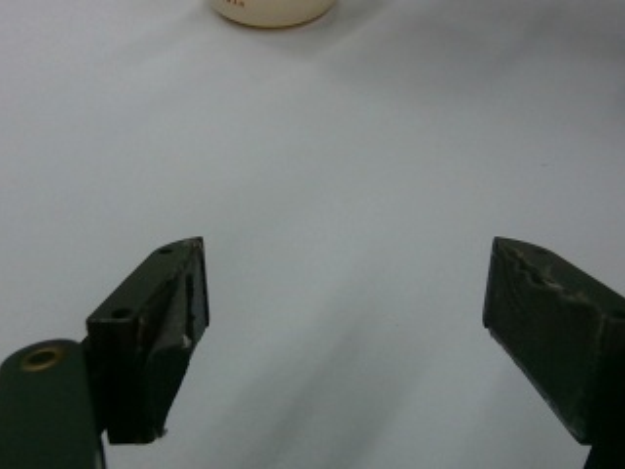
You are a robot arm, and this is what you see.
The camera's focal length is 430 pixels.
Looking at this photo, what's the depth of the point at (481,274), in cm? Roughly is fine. 19
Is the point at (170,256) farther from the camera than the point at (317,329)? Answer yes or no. No
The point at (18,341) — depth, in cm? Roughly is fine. 16
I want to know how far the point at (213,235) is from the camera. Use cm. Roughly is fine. 19
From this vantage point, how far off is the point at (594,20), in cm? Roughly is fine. 32
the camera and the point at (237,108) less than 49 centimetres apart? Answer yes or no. Yes
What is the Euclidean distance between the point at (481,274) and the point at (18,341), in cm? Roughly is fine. 19
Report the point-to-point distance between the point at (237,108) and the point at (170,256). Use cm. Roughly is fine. 18
